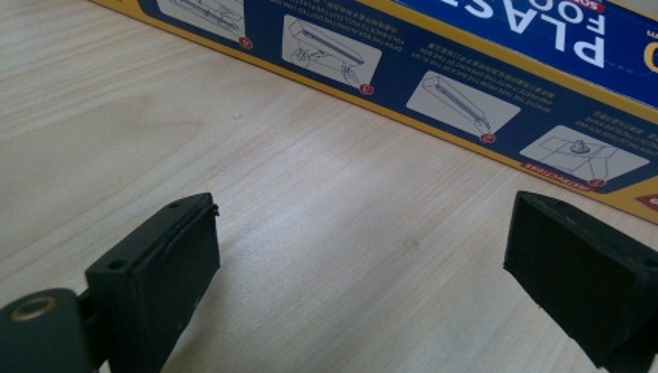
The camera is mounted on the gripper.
what is distance of the spot at pixel (193, 83) to the camera
Answer in cm. -> 13.8 centimeters from the camera.
what is distance of the spot at pixel (101, 81) to the camera
Answer in cm. -> 13.0 centimeters from the camera.
what is distance of the spot at pixel (44, 219) to the camera
Answer in cm. -> 10.7 centimeters from the camera.
